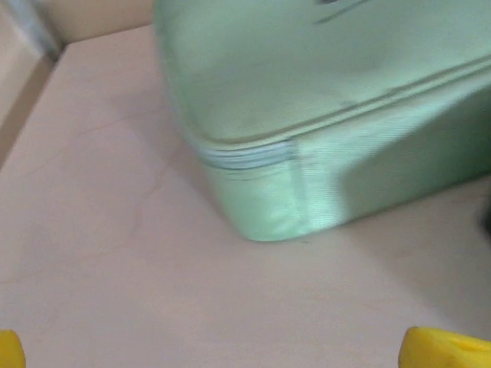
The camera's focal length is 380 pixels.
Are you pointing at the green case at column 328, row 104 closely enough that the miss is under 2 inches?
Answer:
No
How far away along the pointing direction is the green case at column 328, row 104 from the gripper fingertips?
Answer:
12.0 centimeters more.
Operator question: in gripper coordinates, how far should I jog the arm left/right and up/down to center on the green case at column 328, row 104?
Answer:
Move the gripper 5.8 centimeters right and 3.5 centimeters up.
